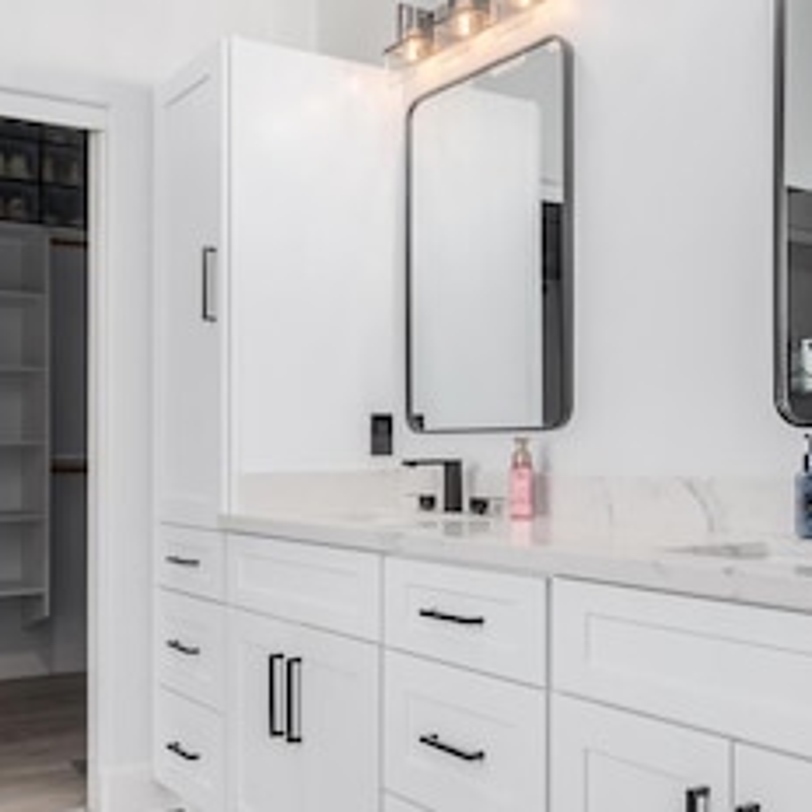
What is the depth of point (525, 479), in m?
2.74
